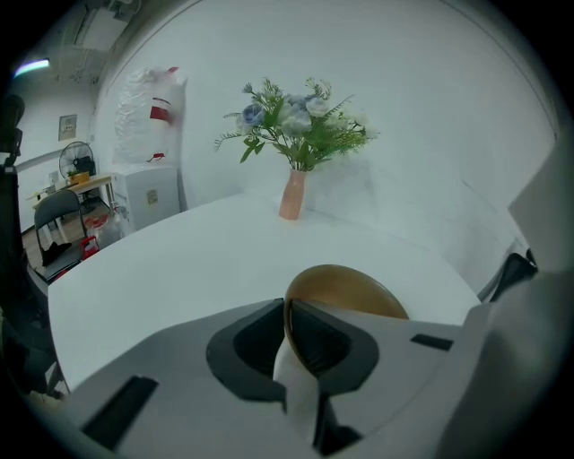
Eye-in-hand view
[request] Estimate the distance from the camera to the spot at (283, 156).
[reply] about 43.7cm
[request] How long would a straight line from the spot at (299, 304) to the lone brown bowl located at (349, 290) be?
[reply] about 7.2cm
